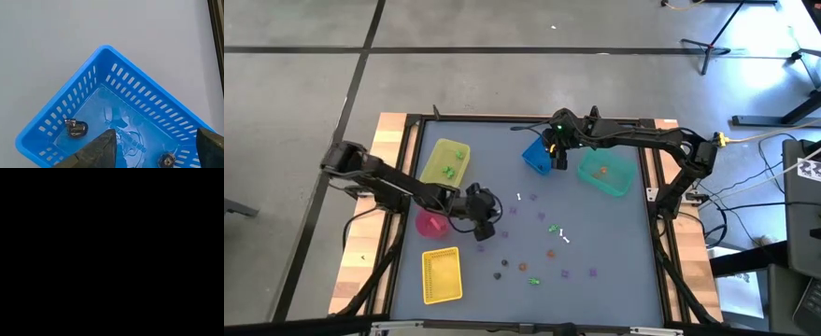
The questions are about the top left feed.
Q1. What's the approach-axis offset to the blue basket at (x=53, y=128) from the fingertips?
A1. 0.064 metres

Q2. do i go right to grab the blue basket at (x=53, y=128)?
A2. nope

